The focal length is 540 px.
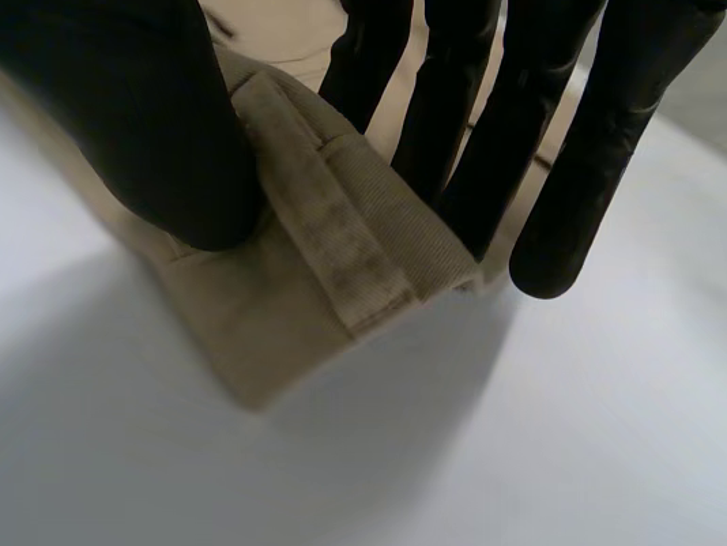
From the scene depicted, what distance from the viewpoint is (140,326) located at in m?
0.12

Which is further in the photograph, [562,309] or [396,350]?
[562,309]

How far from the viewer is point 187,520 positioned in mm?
93

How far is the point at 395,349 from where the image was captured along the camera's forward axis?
14.4 centimetres

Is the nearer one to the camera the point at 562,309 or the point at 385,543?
the point at 385,543

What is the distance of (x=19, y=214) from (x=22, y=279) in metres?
0.02

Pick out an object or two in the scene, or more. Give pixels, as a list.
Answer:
- cloth (304, 274)

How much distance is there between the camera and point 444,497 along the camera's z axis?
4.63 inches

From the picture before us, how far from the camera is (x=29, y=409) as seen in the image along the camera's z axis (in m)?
0.10

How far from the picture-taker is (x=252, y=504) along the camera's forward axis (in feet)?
0.33

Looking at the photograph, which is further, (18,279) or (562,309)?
(562,309)

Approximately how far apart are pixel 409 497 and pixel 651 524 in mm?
72

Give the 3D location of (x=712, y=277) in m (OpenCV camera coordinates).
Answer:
(0.185, 0.002, 0.276)

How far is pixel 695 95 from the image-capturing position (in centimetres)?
55.3

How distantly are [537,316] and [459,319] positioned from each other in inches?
1.40

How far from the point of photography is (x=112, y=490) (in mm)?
92

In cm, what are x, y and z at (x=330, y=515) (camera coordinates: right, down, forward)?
(-0.7, 4.7, 10.4)

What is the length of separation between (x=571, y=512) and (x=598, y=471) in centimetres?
2.0
